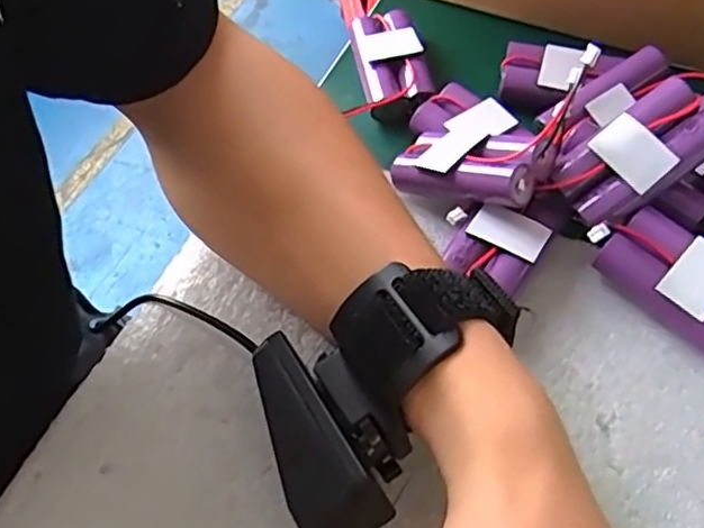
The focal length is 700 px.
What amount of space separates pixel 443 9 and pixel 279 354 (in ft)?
0.831

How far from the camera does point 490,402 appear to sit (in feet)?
0.627

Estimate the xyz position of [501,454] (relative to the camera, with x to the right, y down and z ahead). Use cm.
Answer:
(3.8, 4.9, 18.3)

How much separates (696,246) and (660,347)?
4.3 cm

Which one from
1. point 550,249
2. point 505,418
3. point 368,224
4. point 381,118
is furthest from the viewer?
point 381,118

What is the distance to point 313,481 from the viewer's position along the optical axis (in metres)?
0.231

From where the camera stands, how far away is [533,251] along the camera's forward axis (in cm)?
28.4

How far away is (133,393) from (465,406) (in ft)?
0.476

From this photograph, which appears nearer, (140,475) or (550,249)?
(140,475)

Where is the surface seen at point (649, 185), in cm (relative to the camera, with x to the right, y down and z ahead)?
(11.9, -3.1, 28.1)

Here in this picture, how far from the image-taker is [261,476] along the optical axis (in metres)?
0.262

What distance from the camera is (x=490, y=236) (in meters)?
0.286

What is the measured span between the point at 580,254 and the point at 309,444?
0.147 metres

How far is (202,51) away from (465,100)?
0.437ft

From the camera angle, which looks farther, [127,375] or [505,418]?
[127,375]

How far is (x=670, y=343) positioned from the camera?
0.284 metres

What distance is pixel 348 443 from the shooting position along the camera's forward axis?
227 mm

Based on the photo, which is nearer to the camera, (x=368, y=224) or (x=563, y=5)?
(x=368, y=224)

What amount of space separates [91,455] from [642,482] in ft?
0.661

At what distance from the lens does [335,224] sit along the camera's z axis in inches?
9.71

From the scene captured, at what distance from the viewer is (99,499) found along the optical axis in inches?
10.16

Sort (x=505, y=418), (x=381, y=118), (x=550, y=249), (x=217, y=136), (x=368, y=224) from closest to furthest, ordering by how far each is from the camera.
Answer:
(x=505, y=418) < (x=368, y=224) < (x=217, y=136) < (x=550, y=249) < (x=381, y=118)

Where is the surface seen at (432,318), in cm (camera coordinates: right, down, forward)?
(2.3, 1.6, 20.6)
